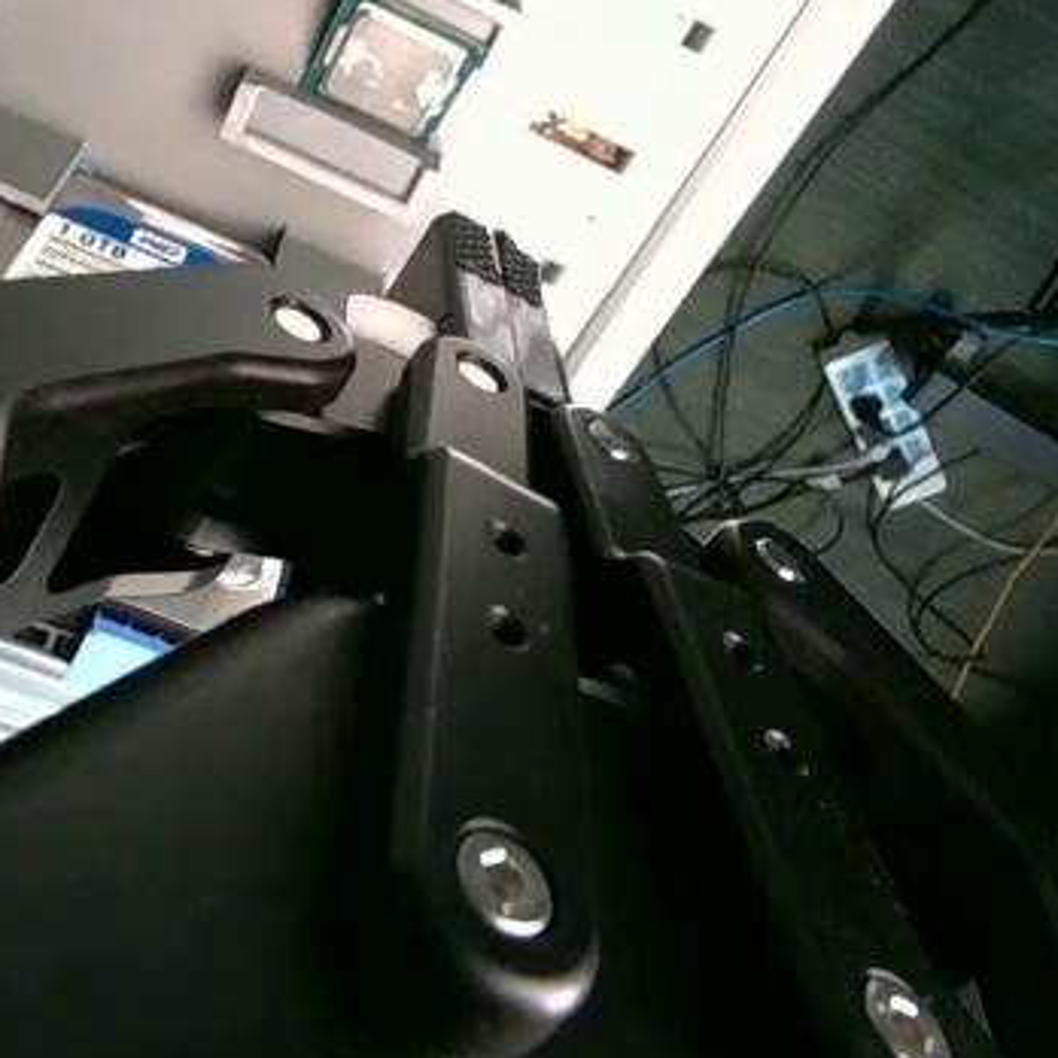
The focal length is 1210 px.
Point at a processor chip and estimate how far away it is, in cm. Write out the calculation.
Location: (390, 65)
Edge pixels: (326, 37), (454, 93)
Apparent size = sqrt((454 - 326)^2 + (93 - 37)^2) = 140 px
True size: about 3.6 cm
Distance from the camera = focal length * true size / apparent size = 1210 * 3.6 / 140 = 31.1 cm
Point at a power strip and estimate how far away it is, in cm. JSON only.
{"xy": [864, 369], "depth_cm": 130.4}
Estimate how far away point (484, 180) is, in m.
0.34
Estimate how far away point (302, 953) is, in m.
0.06
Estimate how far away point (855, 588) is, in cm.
148.5
